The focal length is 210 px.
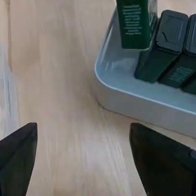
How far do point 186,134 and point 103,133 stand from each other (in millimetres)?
106

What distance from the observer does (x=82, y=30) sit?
34.7 centimetres

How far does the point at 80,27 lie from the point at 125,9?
6.09 inches

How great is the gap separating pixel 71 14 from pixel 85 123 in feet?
0.663

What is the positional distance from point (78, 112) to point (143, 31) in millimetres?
134

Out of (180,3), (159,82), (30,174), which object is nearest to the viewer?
(30,174)

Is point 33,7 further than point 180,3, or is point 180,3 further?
point 180,3

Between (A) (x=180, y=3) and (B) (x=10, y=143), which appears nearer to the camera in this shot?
(B) (x=10, y=143)

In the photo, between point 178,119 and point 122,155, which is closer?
point 178,119

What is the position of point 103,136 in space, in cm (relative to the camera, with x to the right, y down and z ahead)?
(0.6, 5.1, 28.0)

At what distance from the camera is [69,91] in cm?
30.1

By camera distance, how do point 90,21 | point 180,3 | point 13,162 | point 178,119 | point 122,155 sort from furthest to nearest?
point 180,3, point 90,21, point 122,155, point 178,119, point 13,162

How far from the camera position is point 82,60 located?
32.4cm

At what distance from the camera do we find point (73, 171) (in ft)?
0.848

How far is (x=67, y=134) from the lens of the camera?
0.276 m

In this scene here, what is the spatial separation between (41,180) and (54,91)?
124 mm

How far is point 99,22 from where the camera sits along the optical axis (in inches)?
14.02

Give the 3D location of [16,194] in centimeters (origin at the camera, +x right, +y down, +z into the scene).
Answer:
(-3.0, 3.5, 7.1)

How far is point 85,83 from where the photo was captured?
308mm

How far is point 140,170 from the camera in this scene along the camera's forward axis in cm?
9.8

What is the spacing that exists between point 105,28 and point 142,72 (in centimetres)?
11.2

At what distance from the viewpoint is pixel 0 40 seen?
32.7 cm

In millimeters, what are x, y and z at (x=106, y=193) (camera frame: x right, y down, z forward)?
(9, 116, 253)
